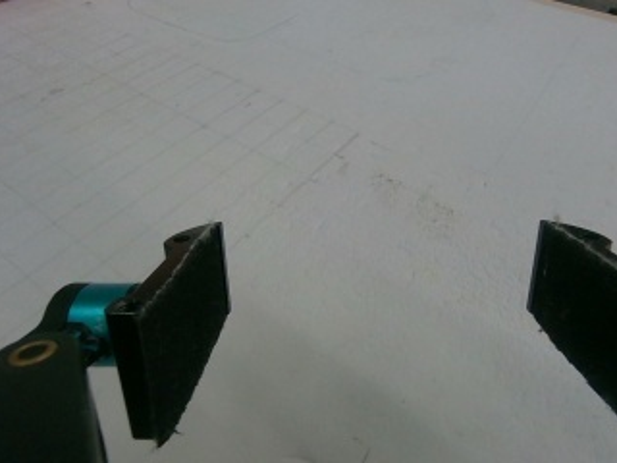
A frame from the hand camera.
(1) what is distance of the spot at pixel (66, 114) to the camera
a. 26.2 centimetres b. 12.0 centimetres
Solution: a
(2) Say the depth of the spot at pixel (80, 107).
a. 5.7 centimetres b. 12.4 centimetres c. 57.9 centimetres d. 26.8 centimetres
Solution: d
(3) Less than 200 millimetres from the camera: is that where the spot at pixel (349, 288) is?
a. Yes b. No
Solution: a
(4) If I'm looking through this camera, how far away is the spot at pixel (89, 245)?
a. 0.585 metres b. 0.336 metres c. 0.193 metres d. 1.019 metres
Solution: c
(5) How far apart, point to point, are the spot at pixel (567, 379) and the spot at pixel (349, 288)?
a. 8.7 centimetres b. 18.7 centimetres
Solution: a
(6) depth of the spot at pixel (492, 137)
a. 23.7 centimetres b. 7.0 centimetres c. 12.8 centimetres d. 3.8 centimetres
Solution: a
